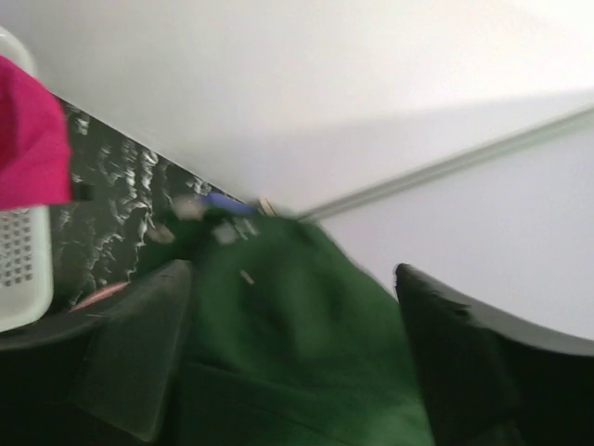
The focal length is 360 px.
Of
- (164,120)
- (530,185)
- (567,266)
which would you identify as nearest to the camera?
(164,120)

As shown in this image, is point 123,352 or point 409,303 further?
point 409,303

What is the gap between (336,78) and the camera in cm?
59.6

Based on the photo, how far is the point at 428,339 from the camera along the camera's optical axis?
11.5 centimetres

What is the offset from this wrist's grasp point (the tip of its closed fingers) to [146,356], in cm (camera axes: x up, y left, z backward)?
(-1.9, 4.3, 4.4)

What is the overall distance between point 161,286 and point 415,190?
0.867 m

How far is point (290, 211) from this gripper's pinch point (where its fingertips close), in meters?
0.884

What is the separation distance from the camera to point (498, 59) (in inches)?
23.39

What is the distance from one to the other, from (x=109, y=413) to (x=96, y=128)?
2.114 feet

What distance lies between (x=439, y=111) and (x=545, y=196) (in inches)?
11.97

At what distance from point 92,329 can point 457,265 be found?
836mm

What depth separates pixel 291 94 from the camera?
61.8 centimetres

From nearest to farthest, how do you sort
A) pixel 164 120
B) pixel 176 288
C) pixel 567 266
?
pixel 176 288
pixel 164 120
pixel 567 266

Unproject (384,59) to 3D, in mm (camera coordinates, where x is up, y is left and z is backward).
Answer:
(264, -137, -569)

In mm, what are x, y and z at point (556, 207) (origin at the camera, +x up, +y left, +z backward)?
(39, -536, -744)

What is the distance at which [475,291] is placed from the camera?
77.6 centimetres

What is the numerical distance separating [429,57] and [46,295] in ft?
2.019

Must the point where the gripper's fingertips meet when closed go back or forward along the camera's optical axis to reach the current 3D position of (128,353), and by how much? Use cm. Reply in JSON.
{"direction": "back", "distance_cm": 5.5}

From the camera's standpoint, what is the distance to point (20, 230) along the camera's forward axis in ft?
1.266

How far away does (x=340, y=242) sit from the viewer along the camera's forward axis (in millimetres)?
972

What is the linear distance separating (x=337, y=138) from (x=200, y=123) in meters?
0.272

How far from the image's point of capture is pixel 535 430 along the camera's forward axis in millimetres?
68

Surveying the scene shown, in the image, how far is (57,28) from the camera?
466 mm

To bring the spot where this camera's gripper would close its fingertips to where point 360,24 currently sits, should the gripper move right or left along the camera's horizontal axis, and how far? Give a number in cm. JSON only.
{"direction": "right", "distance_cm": 9.0}

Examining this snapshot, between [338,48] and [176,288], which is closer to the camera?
[176,288]

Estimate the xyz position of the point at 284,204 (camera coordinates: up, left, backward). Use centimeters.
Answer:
(5.9, 3.8, -99.0)
